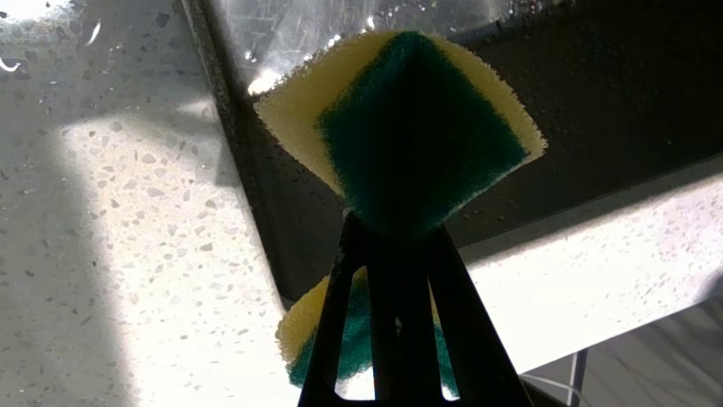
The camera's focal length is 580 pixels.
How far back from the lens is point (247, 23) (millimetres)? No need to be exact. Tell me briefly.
I'd say 377 millimetres.
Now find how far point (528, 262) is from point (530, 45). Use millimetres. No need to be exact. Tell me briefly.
That's roughly 202 millimetres.
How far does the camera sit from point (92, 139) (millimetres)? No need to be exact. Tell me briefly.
The camera is 181 millimetres from point (92, 139).
